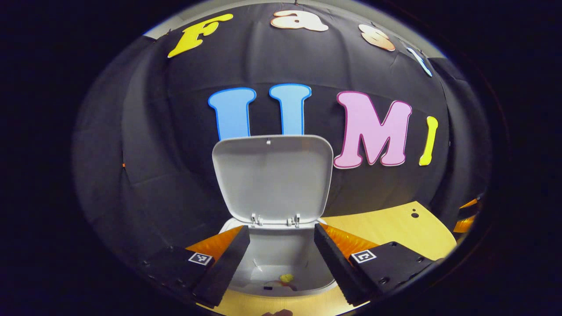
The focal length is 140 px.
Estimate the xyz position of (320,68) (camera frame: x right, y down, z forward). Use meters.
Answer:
(0.129, -0.345, 0.352)

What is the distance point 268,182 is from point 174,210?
669mm

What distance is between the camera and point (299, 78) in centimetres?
37.0

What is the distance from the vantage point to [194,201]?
56.2 cm

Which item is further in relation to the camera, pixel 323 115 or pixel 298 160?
pixel 323 115

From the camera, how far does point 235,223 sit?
27.0cm

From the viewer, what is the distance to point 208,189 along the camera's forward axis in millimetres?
549

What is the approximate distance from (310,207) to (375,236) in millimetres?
492

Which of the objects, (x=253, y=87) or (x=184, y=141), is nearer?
(x=253, y=87)

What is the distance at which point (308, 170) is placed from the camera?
0.723ft

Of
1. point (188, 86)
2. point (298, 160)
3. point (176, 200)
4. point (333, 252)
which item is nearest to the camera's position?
point (333, 252)

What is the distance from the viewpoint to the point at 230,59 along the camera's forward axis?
0.35 m

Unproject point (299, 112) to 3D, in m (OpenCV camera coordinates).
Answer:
(0.058, -0.175, 0.410)

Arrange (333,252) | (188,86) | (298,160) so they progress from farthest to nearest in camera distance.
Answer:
(188,86) → (298,160) → (333,252)

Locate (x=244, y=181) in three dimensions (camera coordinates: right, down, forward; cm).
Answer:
(-6.3, 4.0, 23.6)

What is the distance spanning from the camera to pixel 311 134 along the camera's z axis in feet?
1.43

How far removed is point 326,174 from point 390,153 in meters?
0.43

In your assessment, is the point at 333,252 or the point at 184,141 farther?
the point at 184,141

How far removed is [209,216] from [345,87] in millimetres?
858

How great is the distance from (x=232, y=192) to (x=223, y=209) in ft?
1.42

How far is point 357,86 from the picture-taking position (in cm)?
36.2

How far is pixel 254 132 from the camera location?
1.439 feet

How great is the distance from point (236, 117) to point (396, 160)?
654 millimetres
